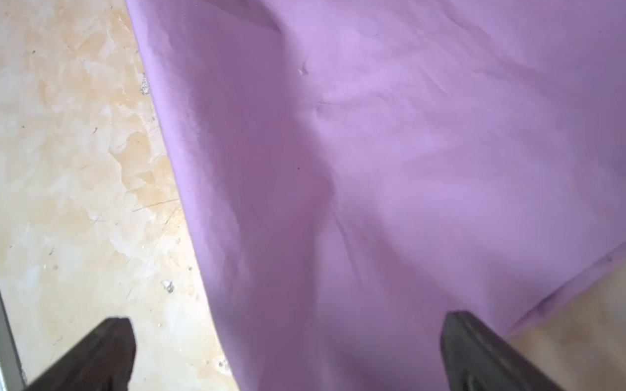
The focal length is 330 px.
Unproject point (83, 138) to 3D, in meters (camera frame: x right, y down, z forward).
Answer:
(-0.167, -0.039, 0.224)

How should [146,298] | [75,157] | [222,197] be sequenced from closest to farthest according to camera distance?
[222,197] → [146,298] → [75,157]

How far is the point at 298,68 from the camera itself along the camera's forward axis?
18.6 centimetres

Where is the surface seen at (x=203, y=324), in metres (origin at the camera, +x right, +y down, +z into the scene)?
(-0.061, 0.065, 0.187)

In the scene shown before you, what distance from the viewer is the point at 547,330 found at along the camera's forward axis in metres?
0.157

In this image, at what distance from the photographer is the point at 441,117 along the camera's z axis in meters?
0.169

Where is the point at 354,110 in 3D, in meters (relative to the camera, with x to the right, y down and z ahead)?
(0.021, -0.043, 0.176)

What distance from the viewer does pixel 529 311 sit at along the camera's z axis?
0.157 meters

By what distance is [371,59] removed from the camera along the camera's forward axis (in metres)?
0.180

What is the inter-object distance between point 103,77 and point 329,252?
20.7cm

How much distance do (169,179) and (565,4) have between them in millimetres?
232

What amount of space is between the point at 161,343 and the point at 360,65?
0.599 feet

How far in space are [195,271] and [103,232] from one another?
7.3cm

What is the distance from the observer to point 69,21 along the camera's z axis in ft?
0.808

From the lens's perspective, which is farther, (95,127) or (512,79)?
(95,127)

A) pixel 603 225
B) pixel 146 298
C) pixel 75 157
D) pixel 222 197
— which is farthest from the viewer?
pixel 75 157

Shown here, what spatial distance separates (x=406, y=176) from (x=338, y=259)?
0.164 feet

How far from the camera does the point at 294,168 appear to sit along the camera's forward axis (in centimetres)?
16.5

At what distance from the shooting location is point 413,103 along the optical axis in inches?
6.75

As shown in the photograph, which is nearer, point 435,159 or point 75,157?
point 435,159

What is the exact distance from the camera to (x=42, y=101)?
0.779 ft

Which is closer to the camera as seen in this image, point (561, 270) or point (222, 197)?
point (222, 197)

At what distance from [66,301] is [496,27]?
0.290m
